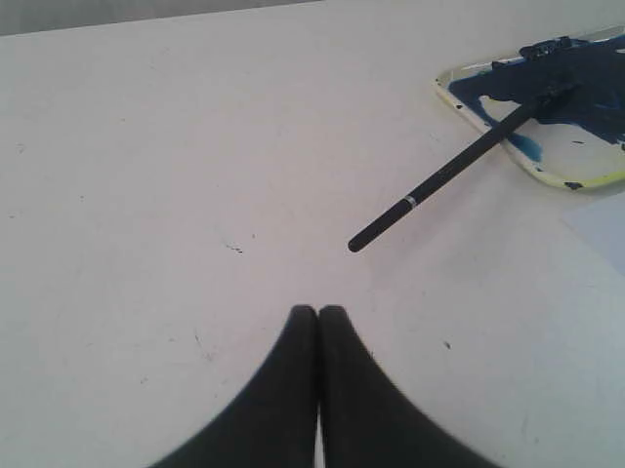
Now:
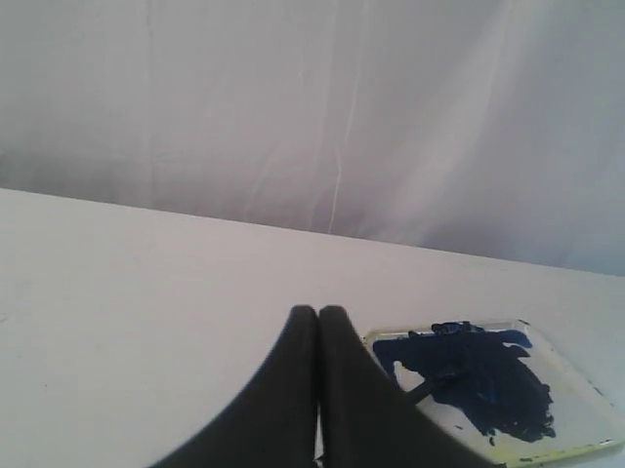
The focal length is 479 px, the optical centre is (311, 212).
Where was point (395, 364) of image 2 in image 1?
[482, 98]
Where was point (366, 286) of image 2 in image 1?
[426, 33]
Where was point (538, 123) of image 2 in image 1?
out of view
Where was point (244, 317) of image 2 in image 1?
[285, 94]
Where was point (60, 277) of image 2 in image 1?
[68, 100]
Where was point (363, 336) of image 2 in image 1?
[434, 81]
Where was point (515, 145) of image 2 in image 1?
out of view
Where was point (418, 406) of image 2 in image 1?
[517, 133]
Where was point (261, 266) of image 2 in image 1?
[293, 42]
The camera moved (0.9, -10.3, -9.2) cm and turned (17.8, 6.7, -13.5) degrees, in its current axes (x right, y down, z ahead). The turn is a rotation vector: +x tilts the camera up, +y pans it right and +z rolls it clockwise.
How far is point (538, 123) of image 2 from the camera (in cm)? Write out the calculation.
Same point in image 1: out of view, so can't triangulate
Estimated depth ≈ 78.8 cm
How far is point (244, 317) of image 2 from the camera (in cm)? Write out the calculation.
Same point in image 1: (285, 94)
Lens distortion: small
Without the rotation = (285, 94) rotated by (-17.8, -6.7, 13.5) degrees = (240, 234)
Parallax in y = 234 - 317 = -83 px
Pixels from centre = 234 - 212 = 22 px
Depth = (focal length * move down - pixels from centre * move ahead) / parallax = (479 * (-10.3) - 22 * (-9.2)) / (-83) = (-4933.7 - (-202.4)) / (-83) = -4731.3 / (-83) = 57.0 cm
